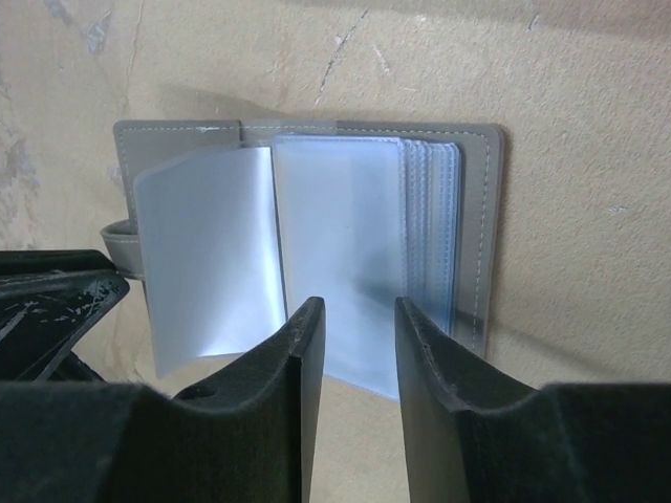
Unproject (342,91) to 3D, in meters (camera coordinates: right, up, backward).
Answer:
(0.003, 0.055, -0.158)

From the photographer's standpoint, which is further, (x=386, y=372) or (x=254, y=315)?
(x=254, y=315)

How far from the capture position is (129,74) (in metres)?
0.224

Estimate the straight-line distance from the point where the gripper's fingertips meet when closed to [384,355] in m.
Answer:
0.031

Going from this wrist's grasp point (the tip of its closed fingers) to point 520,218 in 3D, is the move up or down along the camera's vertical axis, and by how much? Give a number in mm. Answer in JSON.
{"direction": "up", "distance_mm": 28}

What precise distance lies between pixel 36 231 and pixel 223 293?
238mm

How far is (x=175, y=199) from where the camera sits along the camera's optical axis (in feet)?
0.526

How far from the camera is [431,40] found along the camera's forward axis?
135 mm

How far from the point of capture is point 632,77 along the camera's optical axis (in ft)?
0.354

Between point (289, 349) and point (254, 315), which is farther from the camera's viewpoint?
point (254, 315)

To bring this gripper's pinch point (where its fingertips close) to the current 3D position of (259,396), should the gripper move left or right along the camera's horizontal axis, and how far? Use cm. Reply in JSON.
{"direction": "left", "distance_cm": 1.9}

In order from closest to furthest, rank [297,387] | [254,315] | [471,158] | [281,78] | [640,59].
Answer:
[297,387]
[640,59]
[471,158]
[281,78]
[254,315]

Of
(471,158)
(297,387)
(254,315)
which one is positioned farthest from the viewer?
(254,315)

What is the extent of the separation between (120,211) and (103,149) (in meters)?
0.035

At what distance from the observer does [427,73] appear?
13.9 centimetres

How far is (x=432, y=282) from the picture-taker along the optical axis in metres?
0.151

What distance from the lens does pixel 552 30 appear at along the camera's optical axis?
11.6 centimetres

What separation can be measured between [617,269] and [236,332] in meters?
0.142

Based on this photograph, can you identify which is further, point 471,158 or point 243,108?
point 243,108

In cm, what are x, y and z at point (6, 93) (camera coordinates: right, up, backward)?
(-20.9, 10.1, -30.3)

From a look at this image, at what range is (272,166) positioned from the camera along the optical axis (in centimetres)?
17.1

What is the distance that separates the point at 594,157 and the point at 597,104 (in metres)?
0.014

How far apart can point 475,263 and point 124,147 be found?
14.5cm

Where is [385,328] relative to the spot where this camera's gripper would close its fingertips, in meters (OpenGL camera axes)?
(0.010, -0.010, -0.016)

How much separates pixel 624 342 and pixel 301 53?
0.464ft

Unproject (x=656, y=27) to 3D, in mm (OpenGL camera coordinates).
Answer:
(76, 53, -103)

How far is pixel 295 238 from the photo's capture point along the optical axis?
0.571 ft
